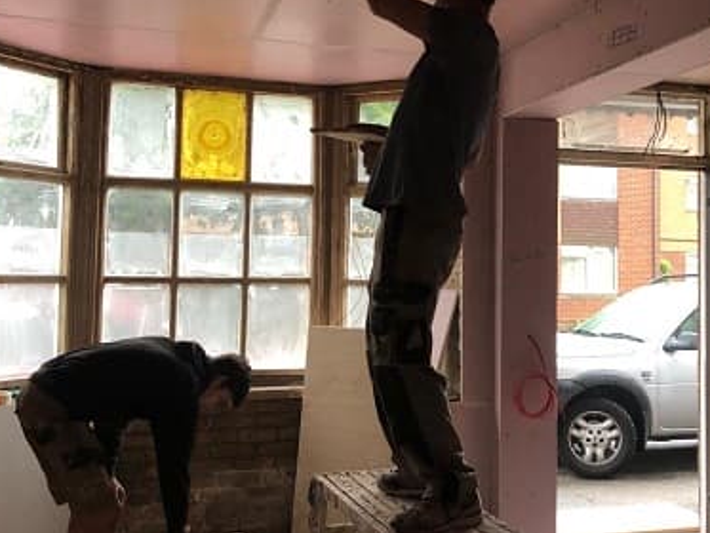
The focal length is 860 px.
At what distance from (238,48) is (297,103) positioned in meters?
0.73

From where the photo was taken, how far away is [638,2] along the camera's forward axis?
2.81 m

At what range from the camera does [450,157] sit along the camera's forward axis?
2038 millimetres

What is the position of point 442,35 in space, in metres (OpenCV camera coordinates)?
(0.21, -0.56, 2.04)

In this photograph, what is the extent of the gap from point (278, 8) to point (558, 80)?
3.73 feet

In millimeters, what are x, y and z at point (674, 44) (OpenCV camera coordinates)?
(1014, -704, 2640)

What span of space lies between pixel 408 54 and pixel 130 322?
1943mm

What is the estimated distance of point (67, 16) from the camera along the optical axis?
11.7 feet

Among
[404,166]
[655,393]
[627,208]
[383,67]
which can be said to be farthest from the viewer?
[627,208]

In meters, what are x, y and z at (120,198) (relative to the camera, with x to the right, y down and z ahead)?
(-1.18, -0.35, 4.49)

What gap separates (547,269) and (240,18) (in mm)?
1725

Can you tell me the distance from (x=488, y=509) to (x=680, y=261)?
23.4ft

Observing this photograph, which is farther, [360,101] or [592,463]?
[592,463]

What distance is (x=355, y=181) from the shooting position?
4645mm

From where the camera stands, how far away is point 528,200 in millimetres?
3859

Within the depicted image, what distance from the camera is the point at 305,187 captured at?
15.2 feet

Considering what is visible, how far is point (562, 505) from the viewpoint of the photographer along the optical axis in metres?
5.28

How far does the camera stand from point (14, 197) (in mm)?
4208

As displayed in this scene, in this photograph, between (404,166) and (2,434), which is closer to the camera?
(404,166)

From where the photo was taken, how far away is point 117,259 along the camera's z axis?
449 cm

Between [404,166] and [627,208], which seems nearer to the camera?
[404,166]

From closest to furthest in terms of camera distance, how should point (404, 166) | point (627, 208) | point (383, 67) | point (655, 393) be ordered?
point (404, 166) → point (383, 67) → point (655, 393) → point (627, 208)

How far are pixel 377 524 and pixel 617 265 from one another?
27.9 ft
